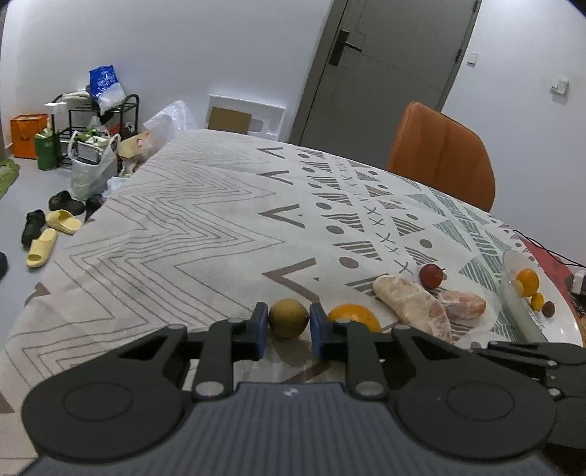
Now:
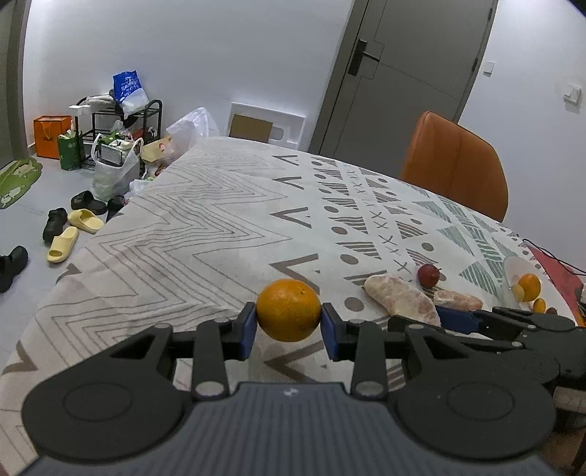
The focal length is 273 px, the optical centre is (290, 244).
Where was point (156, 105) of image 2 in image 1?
[132, 100]
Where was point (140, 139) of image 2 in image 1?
[117, 135]
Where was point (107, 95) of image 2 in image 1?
[83, 91]
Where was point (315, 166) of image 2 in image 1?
[303, 158]
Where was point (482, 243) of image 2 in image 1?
[477, 237]
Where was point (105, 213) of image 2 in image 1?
[83, 213]
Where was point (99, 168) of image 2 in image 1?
[76, 167]
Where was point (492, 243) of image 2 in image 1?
[486, 236]
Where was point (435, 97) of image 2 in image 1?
[418, 88]
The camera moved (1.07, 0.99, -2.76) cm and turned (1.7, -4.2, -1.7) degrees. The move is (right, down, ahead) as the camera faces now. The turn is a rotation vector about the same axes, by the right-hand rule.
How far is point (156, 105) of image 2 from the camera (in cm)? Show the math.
Same point in image 1: (132, 100)
Lens distortion: too large to triangulate
Estimated depth ≈ 141.8 cm
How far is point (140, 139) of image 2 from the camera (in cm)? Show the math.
Same point in image 1: (117, 135)
Lens distortion: too large to triangulate
Estimated depth ≈ 128.0 cm
